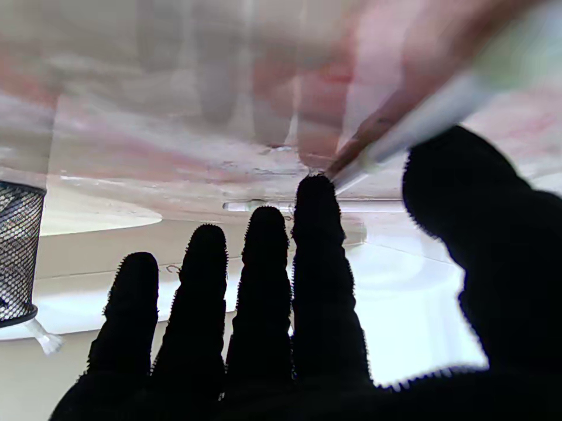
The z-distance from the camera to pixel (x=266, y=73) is 7 centimetres.
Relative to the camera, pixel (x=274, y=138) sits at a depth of 11 centimetres.
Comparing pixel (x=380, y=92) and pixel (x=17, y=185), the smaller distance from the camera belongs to pixel (x=380, y=92).
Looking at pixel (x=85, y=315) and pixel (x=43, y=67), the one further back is pixel (x=85, y=315).
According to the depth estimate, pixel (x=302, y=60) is 6 centimetres from the camera.
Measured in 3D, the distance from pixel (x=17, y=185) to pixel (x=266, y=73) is 24 centimetres.
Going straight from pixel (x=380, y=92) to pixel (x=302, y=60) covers 2 centimetres.
